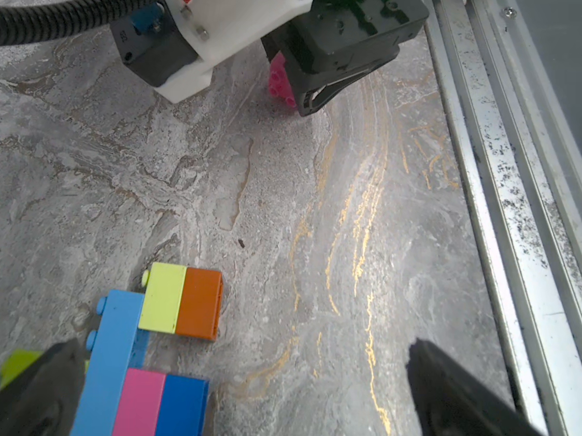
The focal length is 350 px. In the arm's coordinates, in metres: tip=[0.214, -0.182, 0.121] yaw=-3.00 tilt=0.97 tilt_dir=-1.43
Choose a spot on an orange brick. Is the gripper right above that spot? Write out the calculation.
Orange brick: at (202, 285)
Spot straight below the gripper: (246, 365)
Offset right in the picture ≈ -0.022 m
Offset up in the picture ≈ 0.035 m
Picture right, in the arm's axes = (cos(yaw), sin(yaw)) = (cos(-3.00), sin(-3.00)) = (-0.990, -0.141)
Picture up, in the arm's axes = (-sin(yaw), cos(yaw)) = (0.141, -0.990)
Move = offset right × picture right + offset up × picture up = -0.022 × (-0.990, -0.141) + 0.035 × (0.141, -0.990) = (0.027, -0.032) m
Goal = tip + move = (0.214, -0.182) + (0.027, -0.032) = (0.241, -0.214) m
Length of the move = √(0.027² + (-0.032)²) = 0.042 m
Lined up (within 0.02 m)? 0.042 ≥ 0.02, so no
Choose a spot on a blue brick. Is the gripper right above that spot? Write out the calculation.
Blue brick: at (185, 393)
Spot straight below the gripper: (246, 365)
Offset right in the picture ≈ -0.028 m
Offset up in the picture ≈ -0.011 m
Picture right, in the arm's axes = (cos(yaw), sin(yaw)) = (cos(-3.00), sin(-3.00)) = (-0.990, -0.141)
Picture up, in the arm's axes = (-sin(yaw), cos(yaw)) = (0.141, -0.990)
Move = offset right × picture right + offset up × picture up = -0.028 × (-0.990, -0.141) + (-0.011) × (0.141, -0.990) = (0.026, 0.015) m
Goal = tip + move = (0.214, -0.182) + (0.026, 0.015) = (0.240, -0.167) m
Length of the move = √(0.026² + 0.015²) = 0.030 m
Lined up (within 0.02 m)? 0.030 ≥ 0.02, so no
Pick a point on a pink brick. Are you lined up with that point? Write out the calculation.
Pink brick: at (136, 419)
Spot straight below the gripper: (246, 365)
Offset right in the picture ≈ -0.049 m
Offset up in the picture ≈ -0.020 m
Picture right, in the arm's axes = (cos(yaw), sin(yaw)) = (cos(-3.00), sin(-3.00)) = (-0.990, -0.141)
Picture up, in the arm's axes = (-sin(yaw), cos(yaw)) = (0.141, -0.990)
Move = offset right × picture right + offset up × picture up = -0.049 × (-0.990, -0.141) + (-0.020) × (0.141, -0.990) = (0.046, 0.027) m
Goal = tip + move = (0.214, -0.182) + (0.046, 0.027) = (0.260, -0.155) m
Length of the move = √(0.046² + 0.027²) = 0.053 m
Lined up (within 0.02 m)? 0.053 ≥ 0.02, so no
